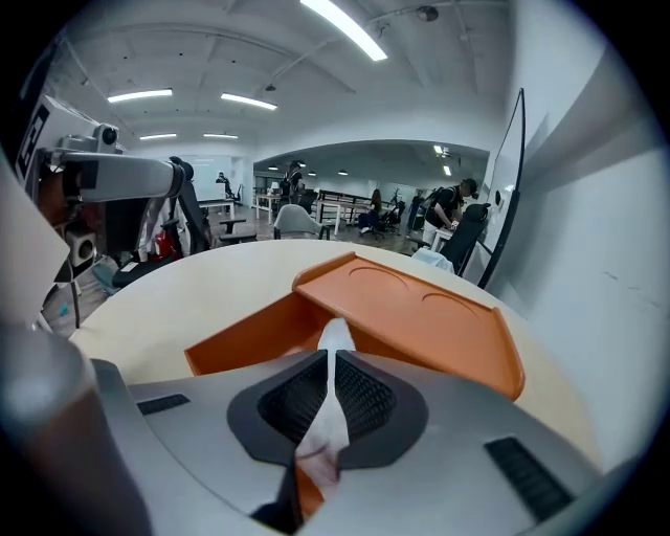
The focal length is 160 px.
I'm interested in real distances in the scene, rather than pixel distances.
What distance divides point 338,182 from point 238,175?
3.678 metres

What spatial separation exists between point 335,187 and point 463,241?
464.8 centimetres

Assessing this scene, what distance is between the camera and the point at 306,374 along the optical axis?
8.6 centimetres

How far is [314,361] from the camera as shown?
0.312ft

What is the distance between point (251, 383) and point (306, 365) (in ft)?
0.114

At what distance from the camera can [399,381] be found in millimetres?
70

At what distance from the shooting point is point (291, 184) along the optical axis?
2.955 m

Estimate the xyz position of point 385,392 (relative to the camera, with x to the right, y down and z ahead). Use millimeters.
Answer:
(27, 63, 68)

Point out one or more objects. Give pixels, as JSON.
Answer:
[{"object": "crumpled white paper", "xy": [335, 338]}, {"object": "orange box", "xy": [243, 338]}, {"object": "pale round table", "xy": [194, 288]}]

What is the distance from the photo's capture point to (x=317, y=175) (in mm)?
4850

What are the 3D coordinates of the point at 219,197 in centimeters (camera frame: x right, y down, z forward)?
(-175.2, -112.4, 200.3)

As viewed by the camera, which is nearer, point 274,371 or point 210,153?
point 274,371

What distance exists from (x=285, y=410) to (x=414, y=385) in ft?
0.240

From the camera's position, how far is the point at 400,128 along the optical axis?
2256mm

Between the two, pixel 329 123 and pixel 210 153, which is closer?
pixel 329 123

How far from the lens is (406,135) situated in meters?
2.292

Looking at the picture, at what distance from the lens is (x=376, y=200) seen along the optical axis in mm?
3958
